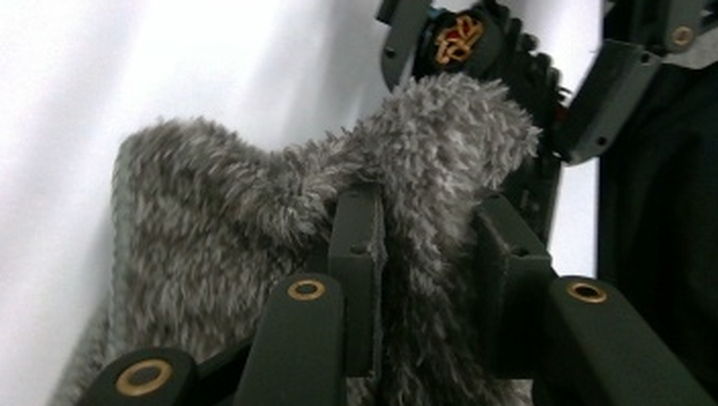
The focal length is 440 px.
I want to know how far point [441, 353] is from the camera. -> It's about 7.9 centimeters away.
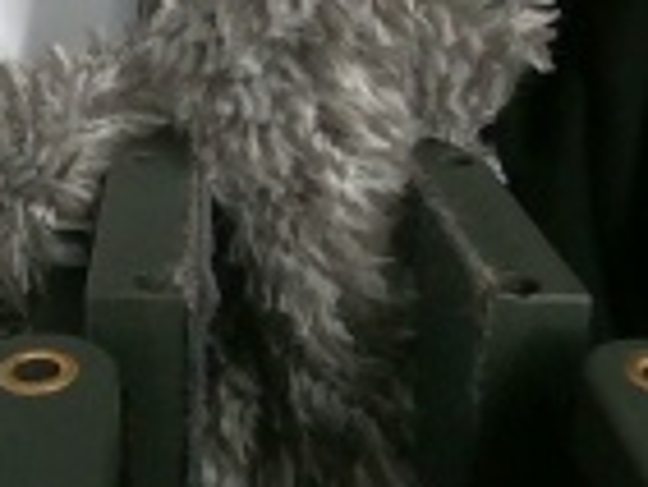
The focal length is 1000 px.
I want to know how far point [6, 11] is from the camera. -> It's about 18.2 centimeters away.
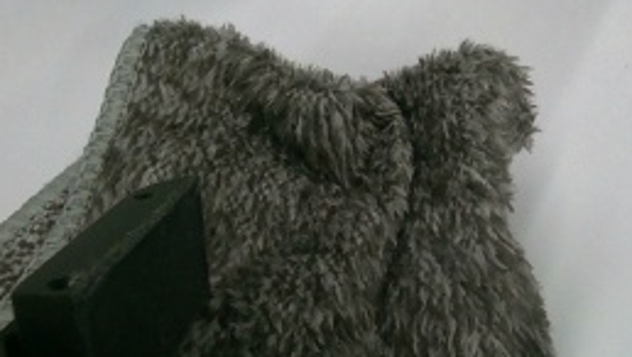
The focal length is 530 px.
I want to know how far point [233, 64] is from the camera. -> It's about 13.4 centimeters away.
